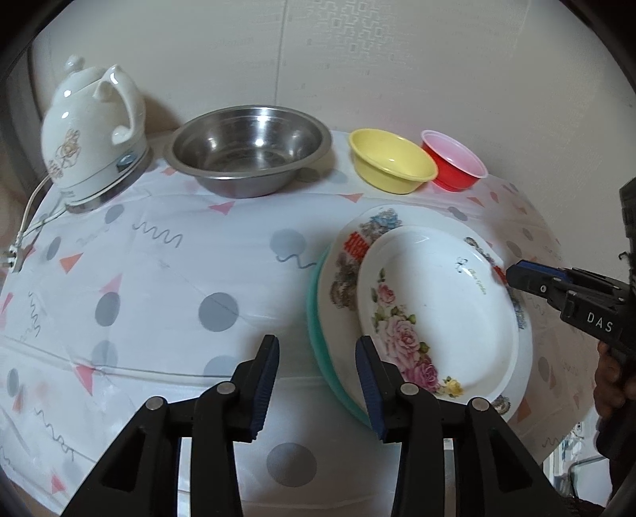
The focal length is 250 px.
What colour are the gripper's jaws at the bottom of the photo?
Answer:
Black
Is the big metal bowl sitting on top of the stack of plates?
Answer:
No, it's beside the kettle.
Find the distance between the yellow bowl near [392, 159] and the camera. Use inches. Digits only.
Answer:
11.9
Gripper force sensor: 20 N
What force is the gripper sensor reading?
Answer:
The gripper force sensor reads 20 N.
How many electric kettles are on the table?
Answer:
One
